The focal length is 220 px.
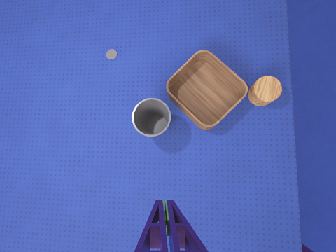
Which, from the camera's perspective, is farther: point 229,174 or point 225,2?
point 225,2

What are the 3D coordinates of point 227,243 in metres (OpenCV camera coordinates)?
(0.115, 0.229, 0.446)

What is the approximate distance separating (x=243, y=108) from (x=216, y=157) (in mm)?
117

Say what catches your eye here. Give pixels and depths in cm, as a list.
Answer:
- tray (206, 90): 48.6 cm
- cup (151, 117): 48.4 cm
- cylinder (265, 90): 43.8 cm
- coin (111, 54): 51.2 cm

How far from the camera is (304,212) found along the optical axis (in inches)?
50.61

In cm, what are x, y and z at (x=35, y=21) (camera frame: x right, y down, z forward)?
(-33.6, -26.5, 54.0)

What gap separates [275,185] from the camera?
0.455 m

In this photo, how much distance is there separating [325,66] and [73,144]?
4.904 feet

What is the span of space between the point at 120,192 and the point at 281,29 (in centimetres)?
48.9

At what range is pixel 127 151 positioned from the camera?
1.580 feet

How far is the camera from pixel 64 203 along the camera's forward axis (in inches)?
18.66

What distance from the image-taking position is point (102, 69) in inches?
20.12

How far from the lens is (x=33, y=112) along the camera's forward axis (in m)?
0.507

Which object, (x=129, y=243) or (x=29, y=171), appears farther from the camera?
(x=29, y=171)

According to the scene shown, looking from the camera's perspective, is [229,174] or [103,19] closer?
[229,174]

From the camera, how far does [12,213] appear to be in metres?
0.478

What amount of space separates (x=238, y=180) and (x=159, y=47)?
33.4 cm

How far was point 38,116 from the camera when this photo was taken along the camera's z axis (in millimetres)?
505
